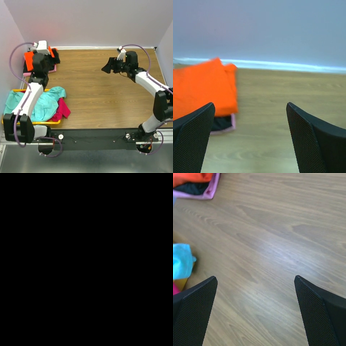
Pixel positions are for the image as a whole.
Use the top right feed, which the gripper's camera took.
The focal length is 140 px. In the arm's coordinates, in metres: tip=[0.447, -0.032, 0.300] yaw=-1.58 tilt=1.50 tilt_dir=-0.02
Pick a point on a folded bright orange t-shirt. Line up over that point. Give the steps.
Folded bright orange t-shirt: pixel (186, 90)
Spot straight below the gripper: (240, 156)
Error right in the image ≈ -0.161 m
Error up in the image ≈ 0.148 m
Image right, in the arm's axes = (cos(yaw), sin(yaw)) = (cos(-1.58), sin(-1.58)) = (-0.009, -1.000)
Image up, in the arm's axes = (-sin(yaw), cos(yaw)) = (1.000, -0.009)
Move = error right × image right + error up × image up = -0.161 × (-0.009, -1.000) + 0.148 × (1.000, -0.009) = (0.149, 0.160) m
New position = tip + move = (0.447, -0.032) + (0.149, 0.160) = (0.596, 0.128) m
Length of the move = √(0.149² + 0.160²) = 0.219 m
Lined up to begin with (within 0.02 m)? 0.219 ≥ 0.02, so no
